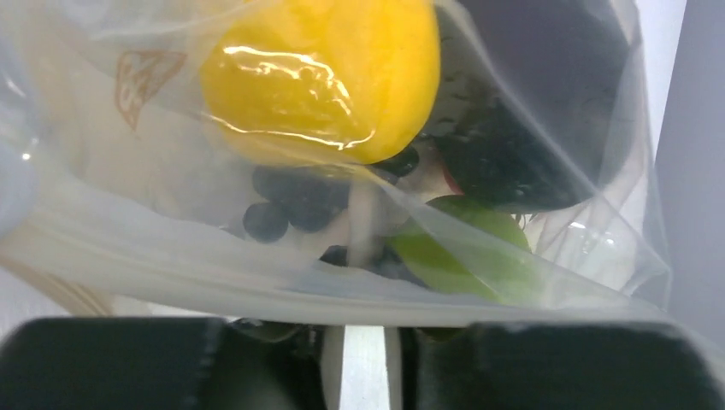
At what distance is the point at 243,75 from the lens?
118 mm

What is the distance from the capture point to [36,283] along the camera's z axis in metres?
0.127

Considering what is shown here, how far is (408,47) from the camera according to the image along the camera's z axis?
4.64 inches

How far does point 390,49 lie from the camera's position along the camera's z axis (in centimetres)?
11.7

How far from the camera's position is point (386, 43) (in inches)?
4.57

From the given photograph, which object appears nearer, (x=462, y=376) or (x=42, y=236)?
(x=462, y=376)

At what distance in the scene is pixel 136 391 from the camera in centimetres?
2.7

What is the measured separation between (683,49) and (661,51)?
2.24 inches

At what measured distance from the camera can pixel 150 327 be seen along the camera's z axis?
3.0cm

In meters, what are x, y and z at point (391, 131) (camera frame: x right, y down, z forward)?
(0.010, -0.026, 0.120)

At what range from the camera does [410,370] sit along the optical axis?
0.137 ft

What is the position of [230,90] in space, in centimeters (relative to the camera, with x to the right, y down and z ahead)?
(-4.3, -3.9, 11.9)

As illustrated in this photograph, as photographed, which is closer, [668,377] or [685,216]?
[668,377]

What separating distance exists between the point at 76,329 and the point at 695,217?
2.285ft

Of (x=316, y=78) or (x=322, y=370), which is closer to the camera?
(x=322, y=370)

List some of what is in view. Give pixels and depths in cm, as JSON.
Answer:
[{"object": "yellow fruit", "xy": [325, 77], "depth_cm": 11.6}]

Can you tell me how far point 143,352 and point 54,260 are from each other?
136 mm

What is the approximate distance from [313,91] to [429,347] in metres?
0.099
